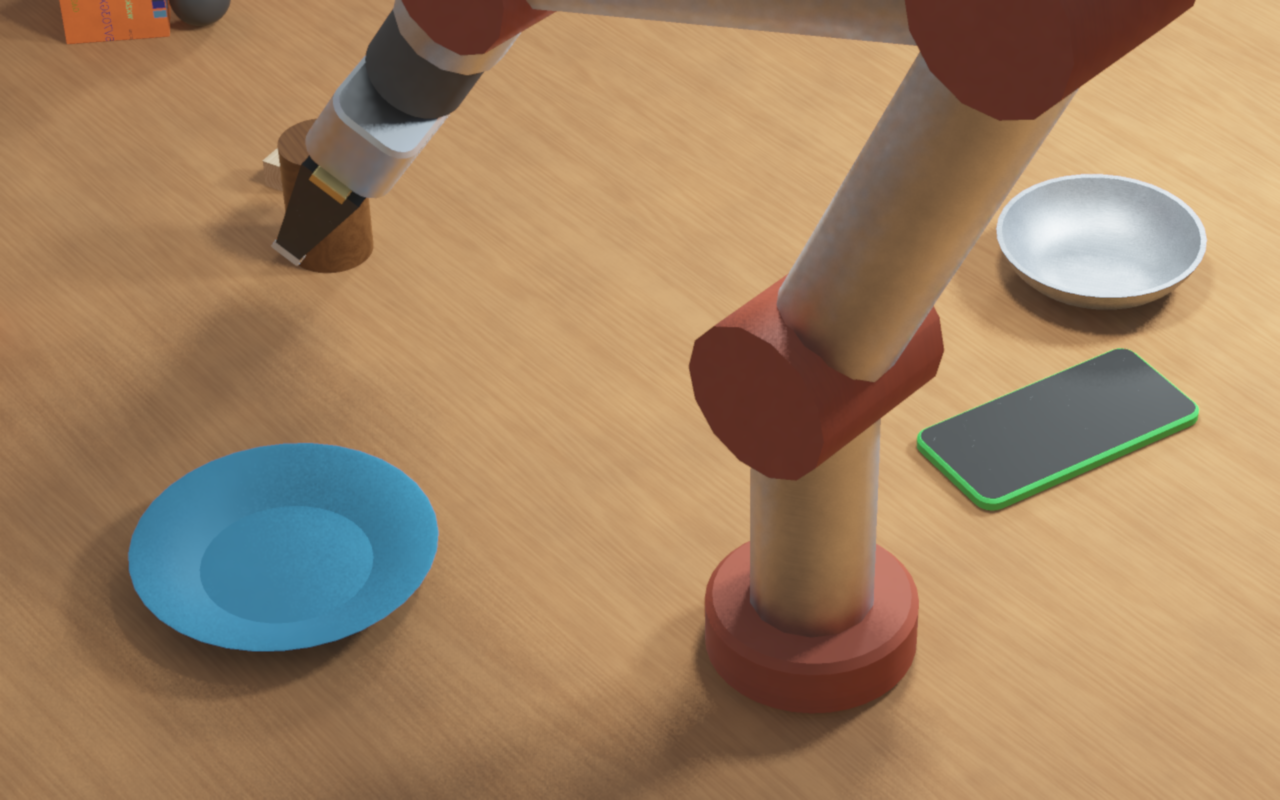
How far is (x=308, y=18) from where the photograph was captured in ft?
6.559

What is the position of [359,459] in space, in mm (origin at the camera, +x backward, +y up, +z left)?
(-1611, -33, 154)

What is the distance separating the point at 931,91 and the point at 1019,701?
0.397 meters

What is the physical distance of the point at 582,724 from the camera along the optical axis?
1475 mm

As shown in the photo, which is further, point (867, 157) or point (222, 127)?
point (222, 127)

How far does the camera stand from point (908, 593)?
149.3 centimetres

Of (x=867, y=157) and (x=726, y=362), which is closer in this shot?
(x=867, y=157)

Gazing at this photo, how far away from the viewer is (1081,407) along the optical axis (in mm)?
1647

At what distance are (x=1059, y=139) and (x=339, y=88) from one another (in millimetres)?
549

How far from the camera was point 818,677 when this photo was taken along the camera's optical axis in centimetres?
145.6

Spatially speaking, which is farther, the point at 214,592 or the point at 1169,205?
the point at 1169,205

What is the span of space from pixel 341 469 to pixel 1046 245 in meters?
0.460

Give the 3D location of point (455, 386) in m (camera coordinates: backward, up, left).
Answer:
(-1.687, 0.008, 0.106)

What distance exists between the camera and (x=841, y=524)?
4.674 feet

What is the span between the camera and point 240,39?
1.980 metres

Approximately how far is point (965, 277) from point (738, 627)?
367 mm

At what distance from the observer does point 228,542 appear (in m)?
1.581
